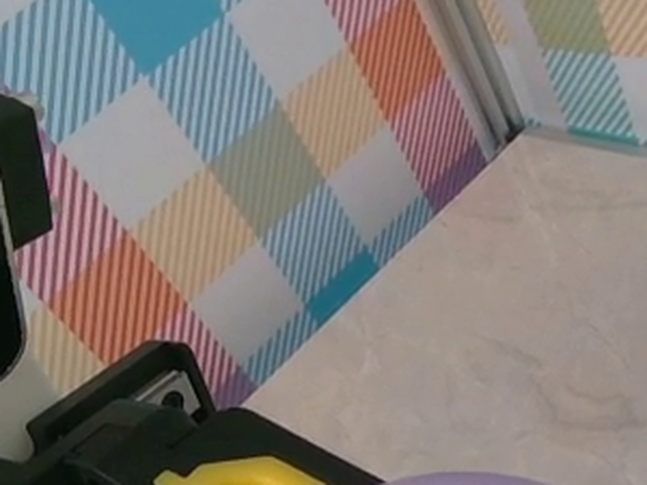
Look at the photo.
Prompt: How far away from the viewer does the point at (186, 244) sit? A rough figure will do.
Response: Measured from the camera, the point at (186, 244) is 0.75 meters away.

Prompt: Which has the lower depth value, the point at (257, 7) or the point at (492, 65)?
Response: Between the point at (257, 7) and the point at (492, 65), the one closer to the camera is the point at (257, 7).

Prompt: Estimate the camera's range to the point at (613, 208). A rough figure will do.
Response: Looking through the camera, the point at (613, 208) is about 0.70 meters away.

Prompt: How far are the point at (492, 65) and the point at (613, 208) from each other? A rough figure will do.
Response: Going straight from the point at (492, 65) to the point at (613, 208) covers 0.23 meters.

